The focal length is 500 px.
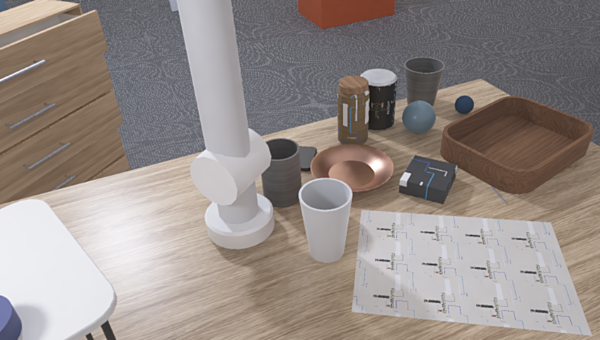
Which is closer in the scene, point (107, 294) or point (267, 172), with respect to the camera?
point (107, 294)

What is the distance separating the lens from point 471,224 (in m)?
0.79

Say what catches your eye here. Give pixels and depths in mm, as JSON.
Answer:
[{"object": "box", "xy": [428, 179], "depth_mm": 838}, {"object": "tray", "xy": [516, 143], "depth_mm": 961}, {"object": "cup", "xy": [325, 222], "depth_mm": 676}, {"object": "mug", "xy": [282, 173], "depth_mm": 801}]

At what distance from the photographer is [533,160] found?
91.3 centimetres

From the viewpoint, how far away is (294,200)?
0.84 meters

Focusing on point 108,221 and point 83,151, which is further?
point 83,151

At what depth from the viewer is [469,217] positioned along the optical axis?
0.80m

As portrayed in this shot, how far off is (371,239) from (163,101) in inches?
79.20

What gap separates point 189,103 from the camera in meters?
2.52

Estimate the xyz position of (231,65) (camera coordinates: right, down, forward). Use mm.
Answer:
(-86, -131, 623)

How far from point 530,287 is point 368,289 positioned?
220mm

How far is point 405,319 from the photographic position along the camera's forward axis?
0.65 metres

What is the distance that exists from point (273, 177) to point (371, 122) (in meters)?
0.30

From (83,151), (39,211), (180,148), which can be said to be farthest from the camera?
(180,148)

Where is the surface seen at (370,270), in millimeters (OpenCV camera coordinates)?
(102, 145, 718)

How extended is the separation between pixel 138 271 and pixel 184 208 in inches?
5.86

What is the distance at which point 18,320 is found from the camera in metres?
0.36

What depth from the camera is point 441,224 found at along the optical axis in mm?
789
